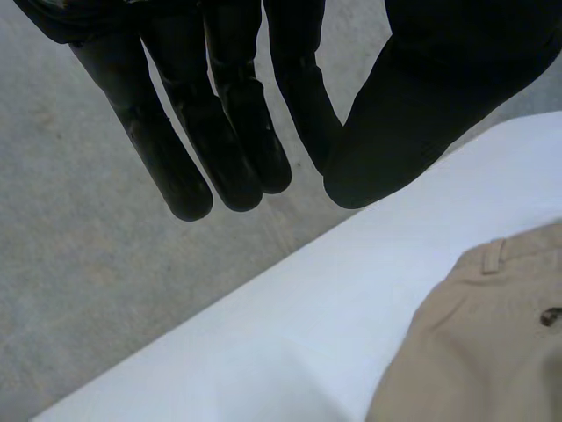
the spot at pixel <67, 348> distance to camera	57.1 cm
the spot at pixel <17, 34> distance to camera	50.7 cm
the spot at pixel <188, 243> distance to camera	62.4 cm
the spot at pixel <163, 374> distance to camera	50.6 cm
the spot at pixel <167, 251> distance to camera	61.3 cm
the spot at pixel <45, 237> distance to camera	54.5 cm
